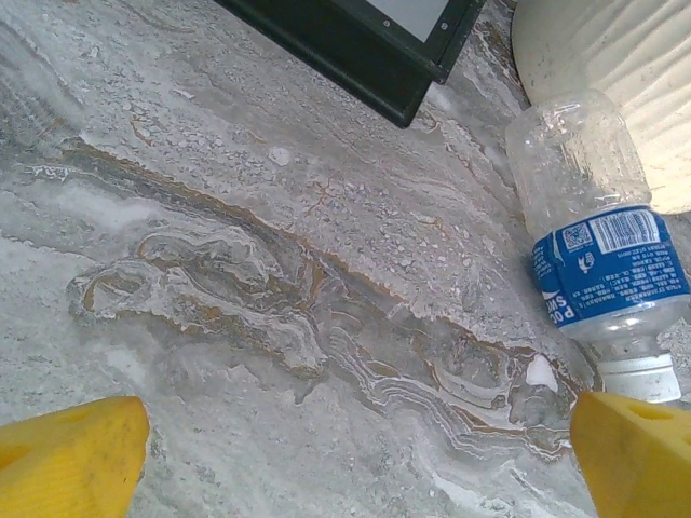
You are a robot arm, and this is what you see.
### Moving forward 300 millimeters along where it's aimed, does the hand stay short of the bottle near [612, 283]?
1. Yes
2. No
2

### how much left or right till im lined up with the bottle near [612, 283]
1. right 119 millimeters
2. left 119 millimeters
1

